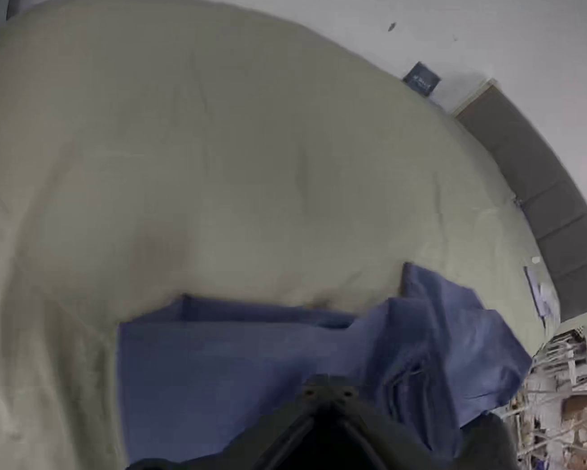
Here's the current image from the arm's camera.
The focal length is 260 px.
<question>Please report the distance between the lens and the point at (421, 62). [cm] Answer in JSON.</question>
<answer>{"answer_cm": 92.5}</answer>
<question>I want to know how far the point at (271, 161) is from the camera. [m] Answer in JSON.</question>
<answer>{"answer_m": 0.247}</answer>
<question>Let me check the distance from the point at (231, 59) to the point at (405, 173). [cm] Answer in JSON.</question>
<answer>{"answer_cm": 32.8}</answer>
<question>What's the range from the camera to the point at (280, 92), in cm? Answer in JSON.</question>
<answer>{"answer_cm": 33.1}</answer>
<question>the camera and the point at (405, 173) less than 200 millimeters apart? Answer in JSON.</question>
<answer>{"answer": false}</answer>
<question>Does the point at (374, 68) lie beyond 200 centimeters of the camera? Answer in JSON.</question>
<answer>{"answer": false}</answer>
